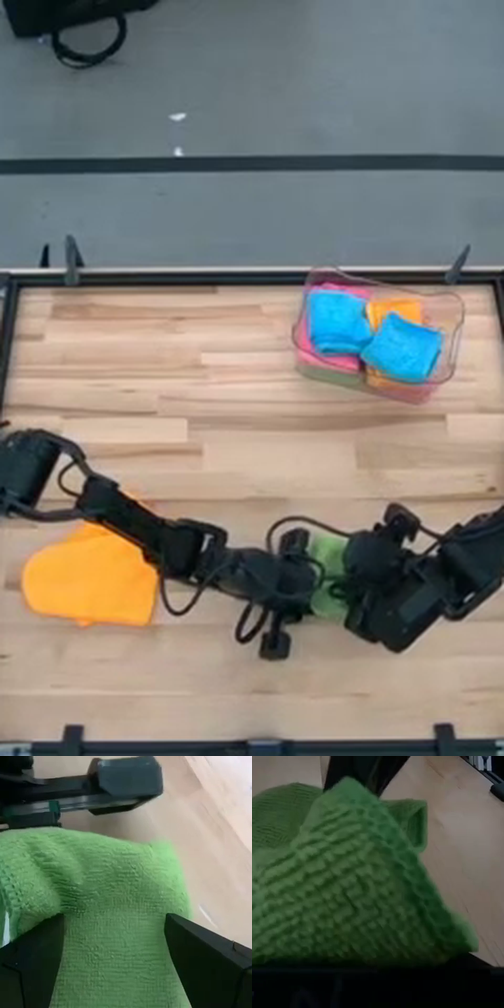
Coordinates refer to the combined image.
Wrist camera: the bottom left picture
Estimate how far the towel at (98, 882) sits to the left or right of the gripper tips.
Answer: Estimate: 1.0 centimeters left.
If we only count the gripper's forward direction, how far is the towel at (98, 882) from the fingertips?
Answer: About 0.5 centimeters along the axis.
